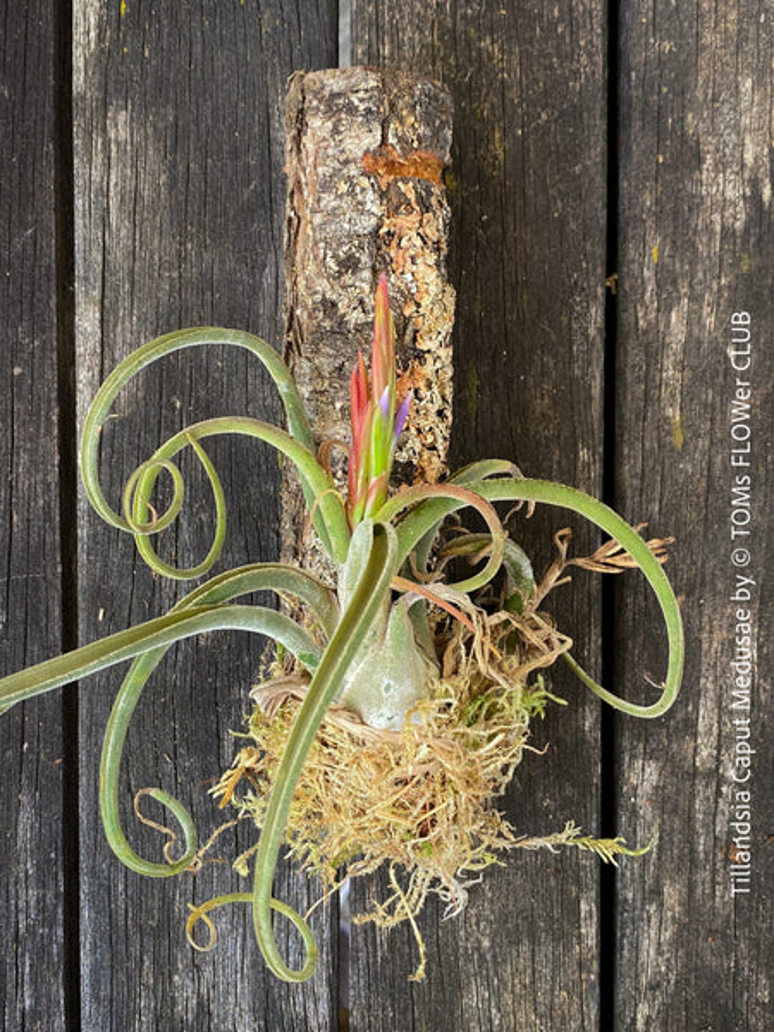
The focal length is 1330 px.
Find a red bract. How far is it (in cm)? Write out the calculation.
Pixel: (374, 417)
Edge pixels: (365, 518), (386, 277)
Span in the image = √((386 − 365)² + (518 − 277)²) = 242 px
Real span ≈ 7.4 cm
Depth = focal length × real span / span in the image = 1330 × 7.4 / 242 = 40.7 cm
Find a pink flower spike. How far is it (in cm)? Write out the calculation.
Pixel: (382, 343)
Edge pixels: (379, 396), (382, 274)
Span in the image = √((382 − 379)² + (396 − 274)²) = 122 px
Real span ≈ 3.6 cm
Depth = focal length × real span / span in the image = 1330 × 3.6 / 122 = 39.2 cm
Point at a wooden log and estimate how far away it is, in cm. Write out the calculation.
Pixel: (355, 243)
Edge pixels: (324, 570), (368, 71)
Span in the image = √((368 − 324)² + (570 − 71)²) = 501 px
Real span ≈ 16.5 cm
Depth = focal length × real span / span in the image = 1330 × 16.5 / 501 = 43.8 cm
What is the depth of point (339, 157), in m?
0.43
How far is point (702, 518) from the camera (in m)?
0.51
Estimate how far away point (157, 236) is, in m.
0.51
